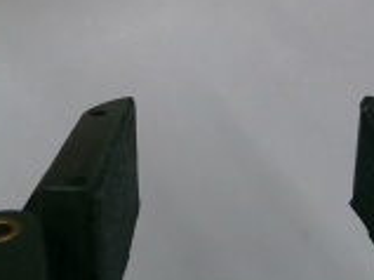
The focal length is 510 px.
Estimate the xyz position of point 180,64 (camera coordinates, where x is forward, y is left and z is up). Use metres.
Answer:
(0.217, 0.003, 0.032)

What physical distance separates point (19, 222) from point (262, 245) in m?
0.134

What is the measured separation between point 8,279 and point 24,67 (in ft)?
0.490

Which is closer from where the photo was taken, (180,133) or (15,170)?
(15,170)

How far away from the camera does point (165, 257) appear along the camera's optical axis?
0.180 meters

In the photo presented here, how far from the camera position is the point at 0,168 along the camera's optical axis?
179 mm

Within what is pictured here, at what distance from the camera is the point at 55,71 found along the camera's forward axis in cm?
20.0

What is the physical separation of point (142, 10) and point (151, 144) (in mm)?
65

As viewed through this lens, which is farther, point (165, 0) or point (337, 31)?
point (337, 31)

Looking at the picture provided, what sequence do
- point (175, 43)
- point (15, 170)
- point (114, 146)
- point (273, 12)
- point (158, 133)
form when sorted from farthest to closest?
point (273, 12) → point (175, 43) → point (158, 133) → point (15, 170) → point (114, 146)

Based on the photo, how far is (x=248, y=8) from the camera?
9.53 inches

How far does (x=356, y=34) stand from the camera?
255 millimetres

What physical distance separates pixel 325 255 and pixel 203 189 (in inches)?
2.09

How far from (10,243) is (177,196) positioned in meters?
0.126

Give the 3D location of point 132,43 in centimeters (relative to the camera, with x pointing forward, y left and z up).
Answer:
(21.5, 2.3, 4.1)

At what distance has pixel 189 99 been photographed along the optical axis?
8.29 inches

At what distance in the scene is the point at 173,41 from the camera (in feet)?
0.726

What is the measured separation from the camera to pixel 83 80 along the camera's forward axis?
201 mm

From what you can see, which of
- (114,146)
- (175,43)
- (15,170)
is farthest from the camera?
(175,43)

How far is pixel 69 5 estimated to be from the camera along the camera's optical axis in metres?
0.214

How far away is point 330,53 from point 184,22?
7.3 cm

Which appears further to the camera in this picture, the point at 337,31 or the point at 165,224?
the point at 337,31

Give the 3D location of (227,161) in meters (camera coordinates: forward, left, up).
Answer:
(0.203, -0.016, -0.008)
